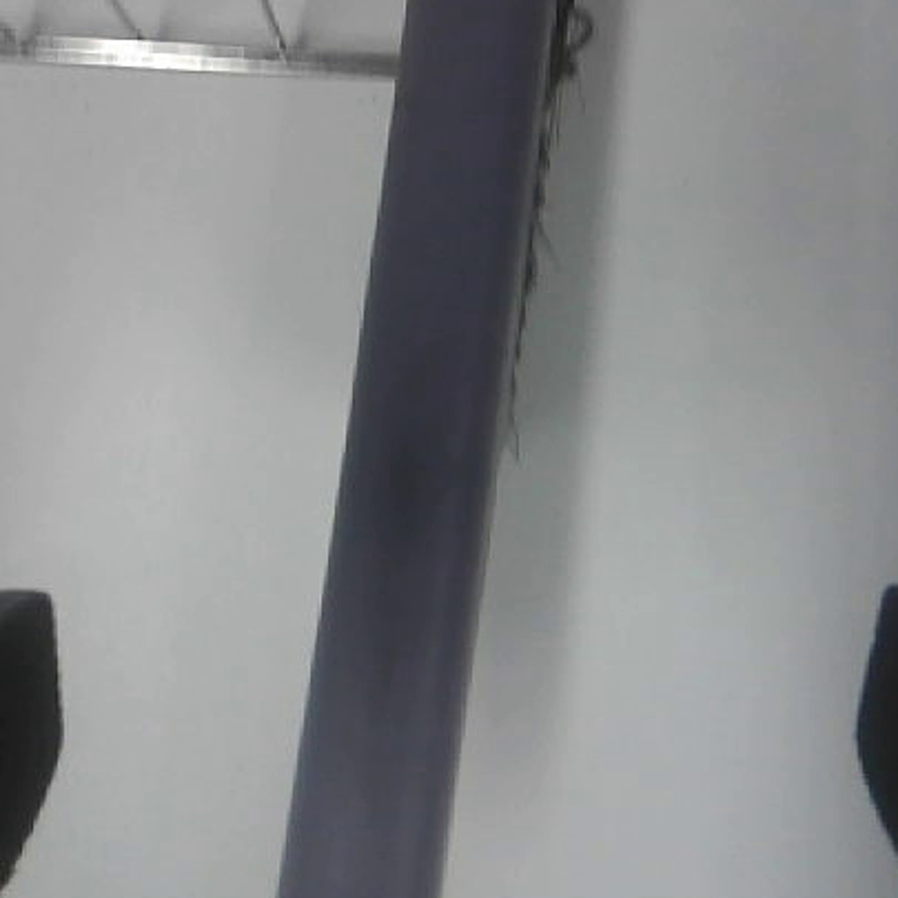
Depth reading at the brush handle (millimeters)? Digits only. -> 204
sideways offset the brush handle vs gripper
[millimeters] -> left by 4
